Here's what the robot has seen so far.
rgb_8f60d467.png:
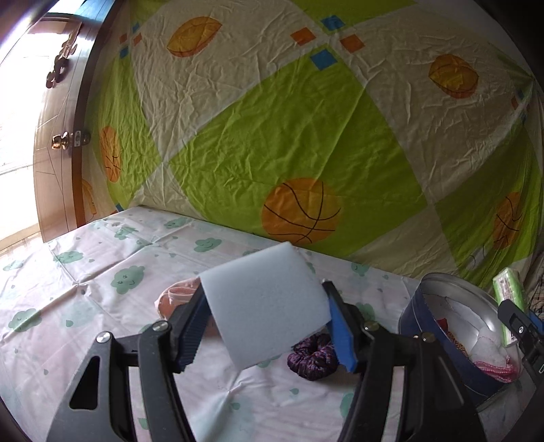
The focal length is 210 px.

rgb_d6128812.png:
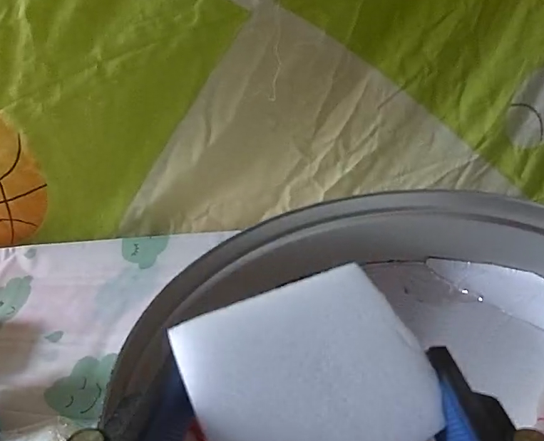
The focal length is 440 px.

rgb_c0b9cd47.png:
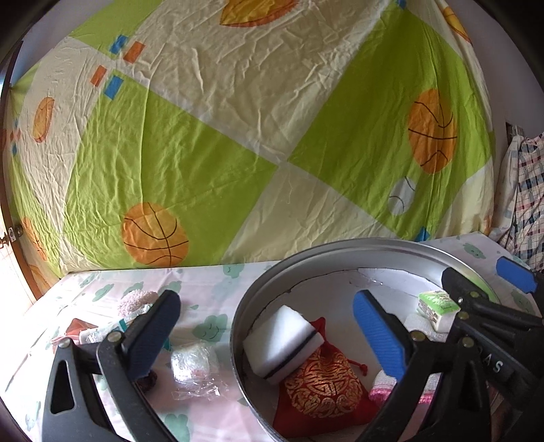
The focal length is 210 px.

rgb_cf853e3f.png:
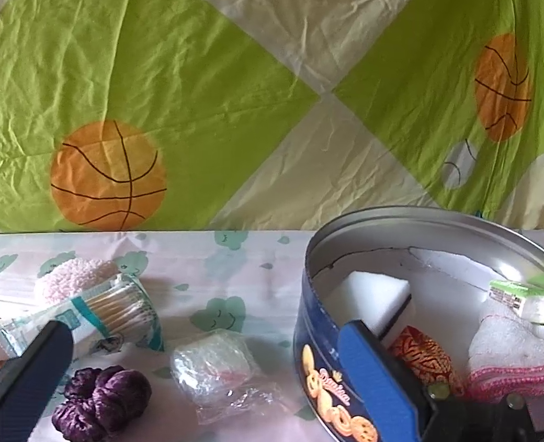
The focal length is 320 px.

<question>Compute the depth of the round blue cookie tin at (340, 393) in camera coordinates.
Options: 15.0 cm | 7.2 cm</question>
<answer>15.0 cm</answer>
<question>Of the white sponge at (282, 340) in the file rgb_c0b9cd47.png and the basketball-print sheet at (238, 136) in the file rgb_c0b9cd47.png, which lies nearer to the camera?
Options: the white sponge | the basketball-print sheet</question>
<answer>the white sponge</answer>
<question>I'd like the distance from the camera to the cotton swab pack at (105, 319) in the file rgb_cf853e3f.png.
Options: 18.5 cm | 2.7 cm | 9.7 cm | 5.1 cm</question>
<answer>18.5 cm</answer>
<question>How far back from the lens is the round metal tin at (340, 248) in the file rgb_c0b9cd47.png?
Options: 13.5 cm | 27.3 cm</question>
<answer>27.3 cm</answer>
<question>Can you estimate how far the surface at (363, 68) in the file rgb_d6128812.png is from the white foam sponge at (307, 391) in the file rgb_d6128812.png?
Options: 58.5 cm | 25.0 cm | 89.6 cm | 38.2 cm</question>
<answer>25.0 cm</answer>
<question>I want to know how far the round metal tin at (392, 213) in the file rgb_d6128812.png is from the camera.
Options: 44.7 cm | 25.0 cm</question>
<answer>25.0 cm</answer>
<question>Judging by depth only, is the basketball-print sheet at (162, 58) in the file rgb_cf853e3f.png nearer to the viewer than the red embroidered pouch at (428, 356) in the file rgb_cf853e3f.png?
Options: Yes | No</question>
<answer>No</answer>
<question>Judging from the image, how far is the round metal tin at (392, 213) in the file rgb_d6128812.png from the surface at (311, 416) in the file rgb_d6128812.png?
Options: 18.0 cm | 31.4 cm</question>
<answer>18.0 cm</answer>
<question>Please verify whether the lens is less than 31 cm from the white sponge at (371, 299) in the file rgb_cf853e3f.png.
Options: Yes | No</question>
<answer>Yes</answer>
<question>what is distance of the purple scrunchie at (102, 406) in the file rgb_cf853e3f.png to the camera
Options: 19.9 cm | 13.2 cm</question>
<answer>13.2 cm</answer>
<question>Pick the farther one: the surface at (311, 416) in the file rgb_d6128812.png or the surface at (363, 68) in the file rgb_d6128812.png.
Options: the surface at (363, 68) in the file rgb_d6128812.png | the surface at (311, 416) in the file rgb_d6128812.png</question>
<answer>the surface at (363, 68) in the file rgb_d6128812.png</answer>
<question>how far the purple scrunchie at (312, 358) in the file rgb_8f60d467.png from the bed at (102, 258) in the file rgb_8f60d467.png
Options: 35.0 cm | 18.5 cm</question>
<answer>35.0 cm</answer>
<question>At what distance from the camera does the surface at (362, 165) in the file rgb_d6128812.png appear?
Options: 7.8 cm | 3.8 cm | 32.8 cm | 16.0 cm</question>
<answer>32.8 cm</answer>
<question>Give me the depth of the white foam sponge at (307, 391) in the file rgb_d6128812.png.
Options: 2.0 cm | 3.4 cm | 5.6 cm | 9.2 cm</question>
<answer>9.2 cm</answer>
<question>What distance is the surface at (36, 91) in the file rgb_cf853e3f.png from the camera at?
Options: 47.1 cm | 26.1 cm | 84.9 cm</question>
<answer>26.1 cm</answer>
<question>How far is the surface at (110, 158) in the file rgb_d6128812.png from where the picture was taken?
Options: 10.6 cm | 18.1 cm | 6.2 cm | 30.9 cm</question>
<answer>30.9 cm</answer>
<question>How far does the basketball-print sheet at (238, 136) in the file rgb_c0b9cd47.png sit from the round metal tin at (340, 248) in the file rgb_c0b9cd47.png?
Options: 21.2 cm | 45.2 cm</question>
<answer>21.2 cm</answer>
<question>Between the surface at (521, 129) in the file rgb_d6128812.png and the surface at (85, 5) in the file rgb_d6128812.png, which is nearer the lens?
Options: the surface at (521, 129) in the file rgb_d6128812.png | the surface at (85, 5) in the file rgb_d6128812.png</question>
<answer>the surface at (85, 5) in the file rgb_d6128812.png</answer>
